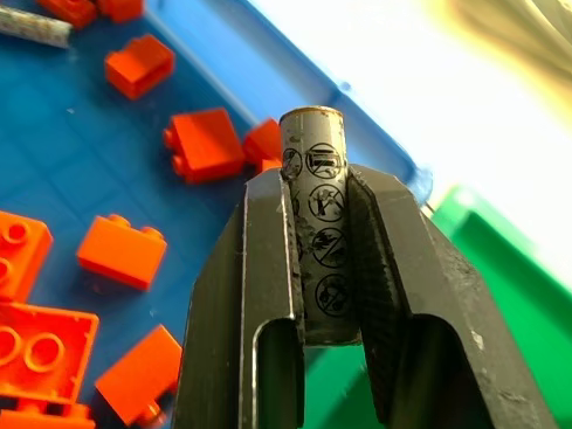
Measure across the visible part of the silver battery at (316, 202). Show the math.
True size ≈ 4.8 cm
Edges: (310, 106), (326, 343)
Size in the image = √((326 - 310)² + (343 - 106)²) = 238 px
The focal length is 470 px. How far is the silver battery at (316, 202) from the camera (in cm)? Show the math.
Distance = focal length · true size / size in the image = 470 · 4.8 / 238 = 9.5 cm
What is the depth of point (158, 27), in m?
0.266
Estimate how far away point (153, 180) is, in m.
0.222
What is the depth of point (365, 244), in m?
0.075
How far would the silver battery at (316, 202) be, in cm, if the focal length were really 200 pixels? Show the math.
Distance = focal length · true size / size in the image = 200 · 4.8 / 238 = 4.0 cm
